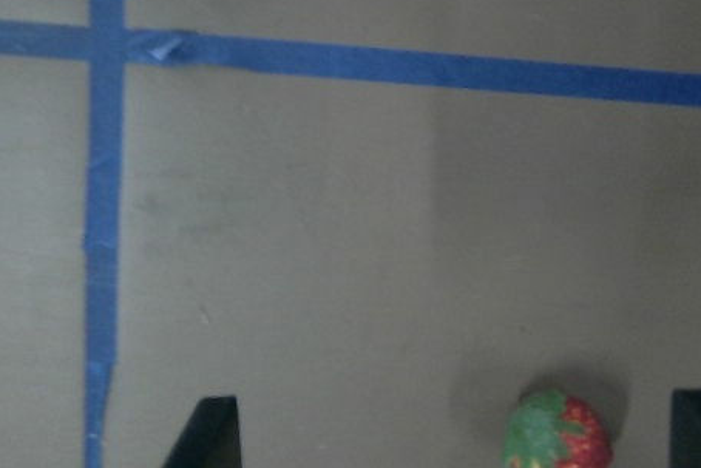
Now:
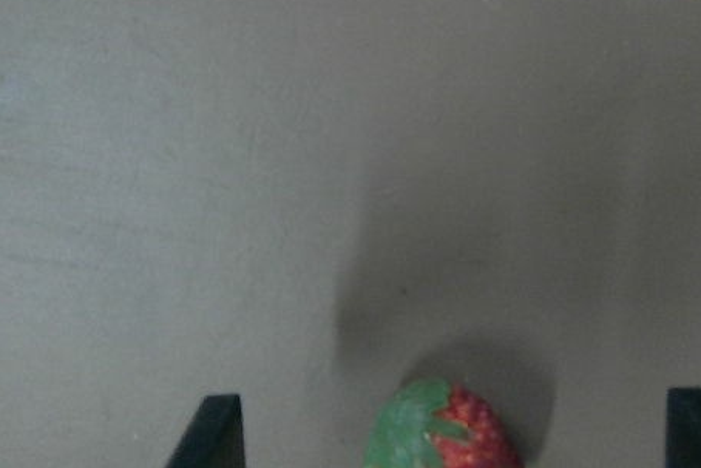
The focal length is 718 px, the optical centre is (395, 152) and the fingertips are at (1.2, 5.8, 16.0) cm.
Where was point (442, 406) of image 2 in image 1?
[562, 411]
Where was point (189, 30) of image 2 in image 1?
[370, 156]
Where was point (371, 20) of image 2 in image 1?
[503, 142]
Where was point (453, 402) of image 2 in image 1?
[568, 407]
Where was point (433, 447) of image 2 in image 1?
[561, 440]
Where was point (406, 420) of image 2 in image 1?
[539, 423]
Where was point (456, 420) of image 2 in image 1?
[573, 420]
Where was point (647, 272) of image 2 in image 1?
[694, 304]
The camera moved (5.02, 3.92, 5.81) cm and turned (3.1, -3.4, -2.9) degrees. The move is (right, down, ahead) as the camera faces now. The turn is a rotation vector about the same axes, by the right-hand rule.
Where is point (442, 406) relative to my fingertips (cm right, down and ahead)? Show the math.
In image 1: (562, 411)
Lens distortion: small
Without the rotation = (562, 411) rotated by (-3.1, 3.4, 2.9) degrees = (597, 470)
Parallax in x = 597 − 442 = 155 px
Pixels from centre = 597 − 395 = 202 px
Depth = (focal length × move right − pixels from centre × move ahead) / parallax = (718 × 5.02 − 202 × 5.81) / 155 = (3604.36 − 1173.62) / 155 = 2430.74 / 155 = 15.7 cm
Right of the camera = (x − centre x) × depth / focal length = (442 − 395) × 15.7 / 718 = 1.0 cm
Down from the camera = (y − centre y) × depth / focal length = (406 − 152) × 15.7 / 718 = 5.6 cm
Offset = (right, down, depth) − fingertips = (1.0, 5.6, 15.7) − (1.2, 5.8, 16.0) = (-0.2, -0.2, -0.3) cm
Between the fingers? yes
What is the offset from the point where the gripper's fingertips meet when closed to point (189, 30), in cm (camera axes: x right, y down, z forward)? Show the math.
In image 1: (370, 156)
Lens distortion: small
Without the rotation = (370, 156) rotated by (-3.1, 3.4, 2.9) degrees = (411, 195)
Parallax in x = 411 − 189 = 222 px
Pixels from centre = 411 − 395 = 16 px
Depth = (focal length × move right − pixels from centre × move ahead) / parallax = (718 × 5.02 − 16 × 5.81) / 222 = (3604.36 − 92.96) / 222 = 3511.4 / 222 = 15.8 cm
Right of the camera = (x − centre x) × depth / focal length = (189 − 395) × 15.8 / 718 = -4.5 cm
Down from the camera = (y − centre y) × depth / focal length = (30 − 152) × 15.8 / 718 = -2.7 cm
Offset = (right, down, depth) − fingertips = (-4.5, -2.7, 15.8) − (1.2, 5.8, 16.0) = (-5.7, -8.5, -0.2) cm
Between the fingers? no
